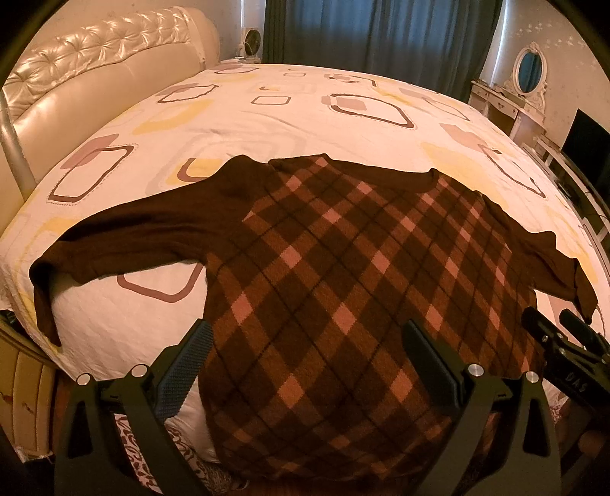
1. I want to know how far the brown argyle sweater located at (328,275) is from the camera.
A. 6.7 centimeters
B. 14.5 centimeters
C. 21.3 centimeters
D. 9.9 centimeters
C.
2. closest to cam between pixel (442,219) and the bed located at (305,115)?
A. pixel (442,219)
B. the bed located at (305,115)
A.
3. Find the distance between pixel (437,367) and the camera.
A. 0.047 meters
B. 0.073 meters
B.
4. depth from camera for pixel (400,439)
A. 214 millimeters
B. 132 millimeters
B.
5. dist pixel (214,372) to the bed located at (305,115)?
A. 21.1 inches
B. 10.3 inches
A.
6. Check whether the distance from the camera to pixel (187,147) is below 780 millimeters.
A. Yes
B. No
A.
